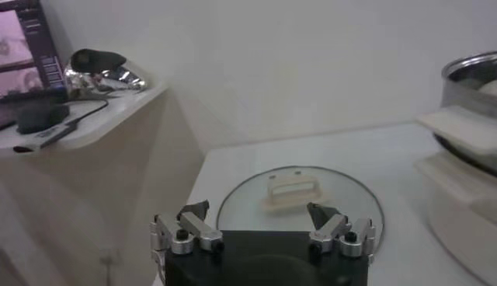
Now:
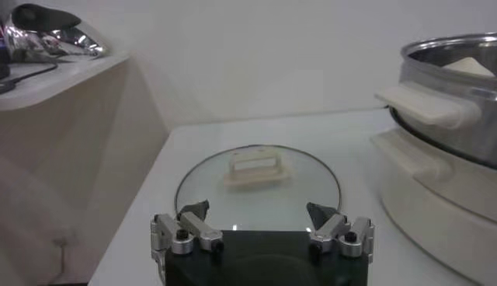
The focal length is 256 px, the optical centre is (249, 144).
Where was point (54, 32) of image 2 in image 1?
[104, 72]
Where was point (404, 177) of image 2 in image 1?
[454, 203]
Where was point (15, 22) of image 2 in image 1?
[73, 66]
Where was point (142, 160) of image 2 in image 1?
[180, 182]
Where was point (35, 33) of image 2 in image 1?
[88, 74]
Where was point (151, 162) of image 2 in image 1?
[188, 184]
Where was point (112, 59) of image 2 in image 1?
[153, 91]
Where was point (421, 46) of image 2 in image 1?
[463, 63]
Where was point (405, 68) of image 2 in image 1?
[447, 92]
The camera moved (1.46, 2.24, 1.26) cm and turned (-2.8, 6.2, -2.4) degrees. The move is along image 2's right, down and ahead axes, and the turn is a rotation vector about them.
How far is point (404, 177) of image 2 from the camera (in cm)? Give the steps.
Match in image 1: (454, 203)
Lens distortion: small
With the camera's turn undone = (454, 203) rotated by (2.8, -6.2, 2.4) degrees = (408, 193)
Shift in y = 193 − 177 = 16 px
Pixels from centre = 193 − 144 = 49 px
Depth = (focal length × move down − pixels from centre × move ahead) / shift = (256 × 2.24 − 49 × 1.26) / 16 = (573.44 − 61.74) / 16 = 511.7 / 16 = 32.0 cm
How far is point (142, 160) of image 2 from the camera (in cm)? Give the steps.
Match in image 1: (180, 182)
Lens distortion: small
With the camera's turn undone = (180, 182) rotated by (2.8, -6.2, 2.4) degrees = (148, 167)
Shift in y = 167 − 160 = 7 px, too small to triangulate
Depth by eye ≈ 77.2 cm
